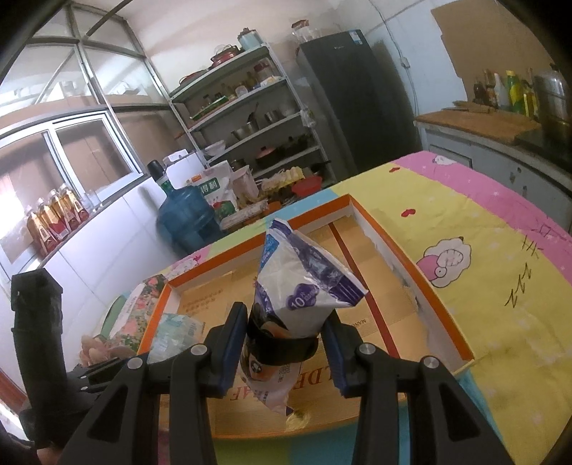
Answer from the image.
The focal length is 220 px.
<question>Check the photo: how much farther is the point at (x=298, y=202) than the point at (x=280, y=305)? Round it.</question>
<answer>About 0.31 meters.</answer>
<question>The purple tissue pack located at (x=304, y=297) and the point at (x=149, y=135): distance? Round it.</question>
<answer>It comes to 2.01 meters.</answer>
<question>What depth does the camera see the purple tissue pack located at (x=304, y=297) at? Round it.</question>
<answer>I'd estimate 0.09 meters.</answer>
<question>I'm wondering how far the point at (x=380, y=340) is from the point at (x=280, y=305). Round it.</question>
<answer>My estimate is 0.09 meters.</answer>
